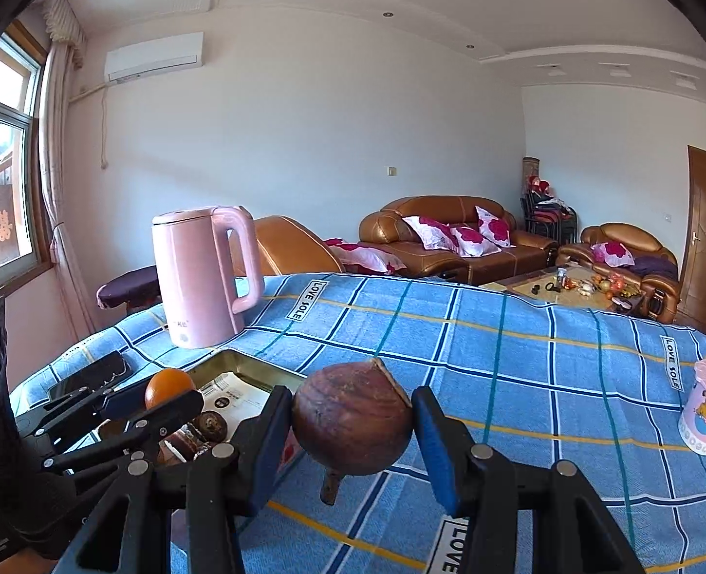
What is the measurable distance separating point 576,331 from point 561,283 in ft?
4.750

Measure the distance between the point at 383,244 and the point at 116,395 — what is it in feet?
7.697

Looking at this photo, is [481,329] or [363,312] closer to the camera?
[481,329]

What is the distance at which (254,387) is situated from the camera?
1.082ft

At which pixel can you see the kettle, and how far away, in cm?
[200,281], 41.2 cm

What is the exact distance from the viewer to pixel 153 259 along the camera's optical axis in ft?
6.297

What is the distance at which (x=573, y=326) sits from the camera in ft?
1.107

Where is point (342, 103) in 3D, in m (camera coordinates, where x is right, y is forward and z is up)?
(-0.088, 2.320, 1.656)

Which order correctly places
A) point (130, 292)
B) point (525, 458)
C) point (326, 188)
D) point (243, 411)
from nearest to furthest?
point (525, 458), point (243, 411), point (130, 292), point (326, 188)

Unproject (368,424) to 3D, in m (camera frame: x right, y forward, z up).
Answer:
(0.005, 0.094, -0.047)

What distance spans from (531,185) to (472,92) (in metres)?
1.427

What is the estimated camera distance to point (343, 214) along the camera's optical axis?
8.553 ft

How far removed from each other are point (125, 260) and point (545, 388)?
2.496m

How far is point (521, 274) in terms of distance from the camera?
2493 mm

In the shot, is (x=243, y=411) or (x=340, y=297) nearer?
(x=243, y=411)

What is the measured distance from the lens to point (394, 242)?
2.414 meters

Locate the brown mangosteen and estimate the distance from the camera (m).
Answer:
[351,425], 0.094 m

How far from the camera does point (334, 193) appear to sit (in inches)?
99.11

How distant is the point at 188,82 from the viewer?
5.491ft
